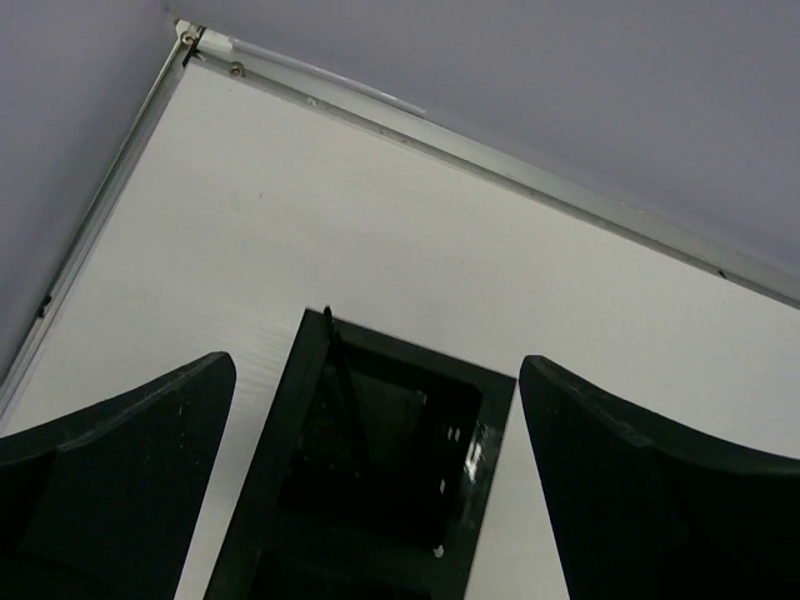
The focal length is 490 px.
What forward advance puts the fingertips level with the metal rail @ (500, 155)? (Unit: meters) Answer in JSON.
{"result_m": 0.285}
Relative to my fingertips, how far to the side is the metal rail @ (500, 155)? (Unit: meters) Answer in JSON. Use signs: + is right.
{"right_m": 0.094}
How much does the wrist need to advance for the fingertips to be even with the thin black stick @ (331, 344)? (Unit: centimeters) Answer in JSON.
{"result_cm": 4.6}
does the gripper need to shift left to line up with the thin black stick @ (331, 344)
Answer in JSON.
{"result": true}
